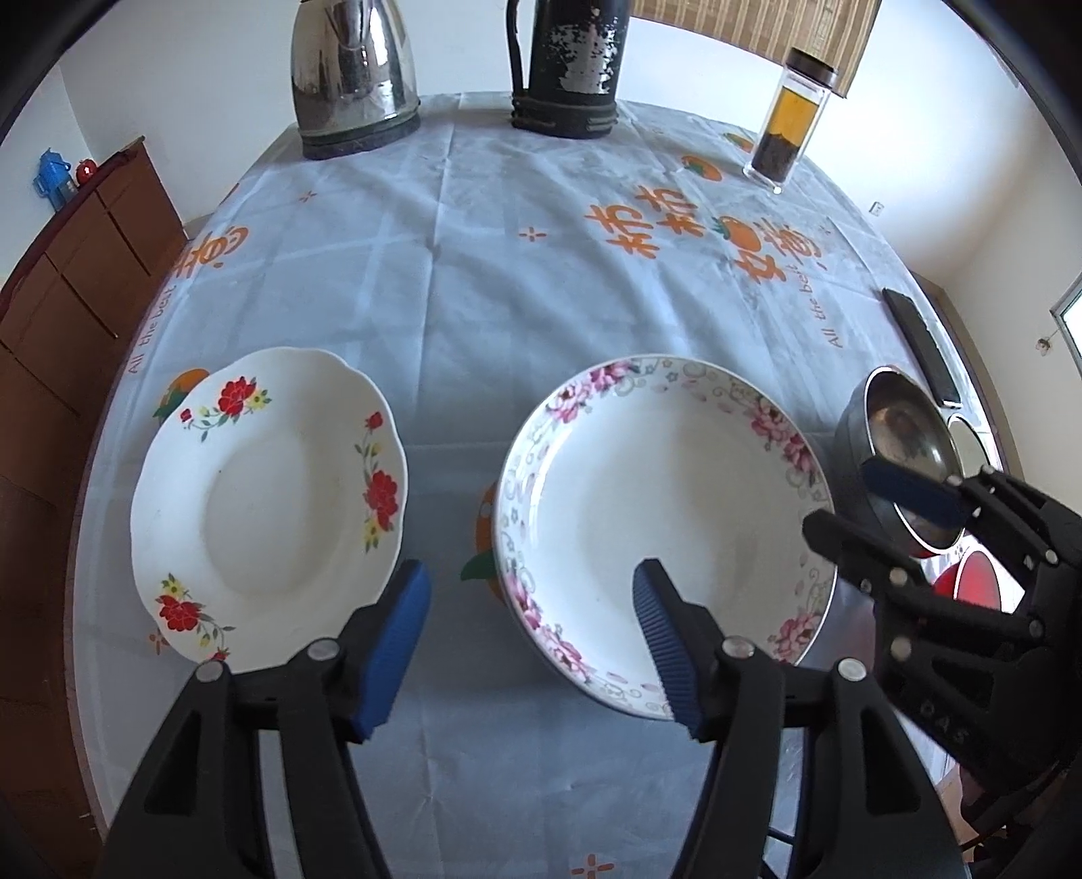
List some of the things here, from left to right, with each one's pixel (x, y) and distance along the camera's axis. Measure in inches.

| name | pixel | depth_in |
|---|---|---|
| white floral plate | [268, 507] | 7.6 |
| white floral plate | [684, 463] | 8.4 |

